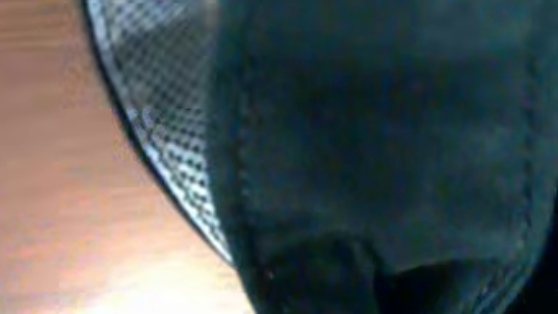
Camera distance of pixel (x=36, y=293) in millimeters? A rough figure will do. 347
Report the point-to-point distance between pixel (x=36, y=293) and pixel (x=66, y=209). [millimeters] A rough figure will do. 60
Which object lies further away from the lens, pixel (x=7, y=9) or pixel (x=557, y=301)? pixel (x=7, y=9)
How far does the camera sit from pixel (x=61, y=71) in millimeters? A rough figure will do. 312
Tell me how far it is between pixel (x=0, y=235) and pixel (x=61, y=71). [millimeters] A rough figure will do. 109
